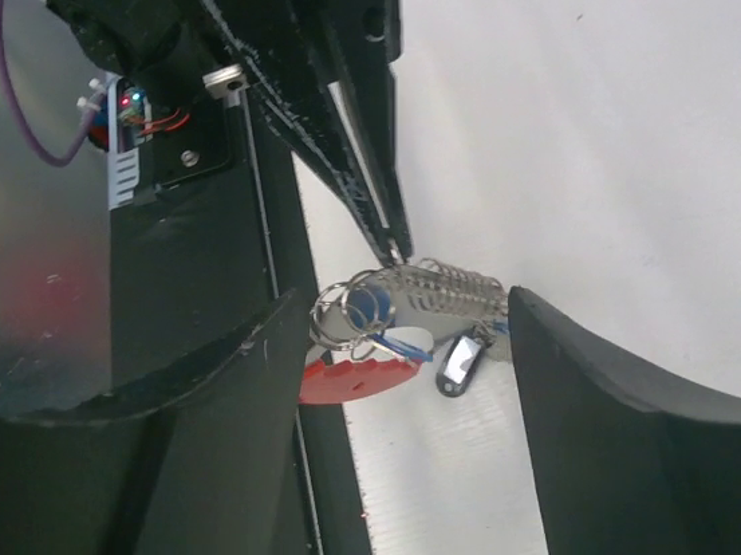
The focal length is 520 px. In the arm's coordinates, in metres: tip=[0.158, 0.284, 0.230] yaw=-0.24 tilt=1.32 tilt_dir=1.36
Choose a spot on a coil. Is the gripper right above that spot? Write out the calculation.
Coil: at (436, 287)
Where the gripper would land: (459, 402)
Offset right in the picture: about 0.002 m
Offset up in the picture: about 0.024 m
Picture right, in the arm's axes = (cos(yaw), sin(yaw)) = (cos(-0.24), sin(-0.24)) = (0.971, -0.238)
Picture up, in the arm's axes = (-sin(yaw), cos(yaw)) = (0.238, 0.971)
Move = offset right * picture right + offset up * picture up = 0.002 * (0.971, -0.238) + 0.024 * (0.238, 0.971) = (0.008, 0.023) m
Target = tip + move = (0.158, 0.284) + (0.008, 0.023) = (0.166, 0.307) m
Distance to move = sqrt(0.008^2 + 0.023^2) = 0.024 m
Lined up (within 0.02 m)? 0.024 >= 0.02, so no
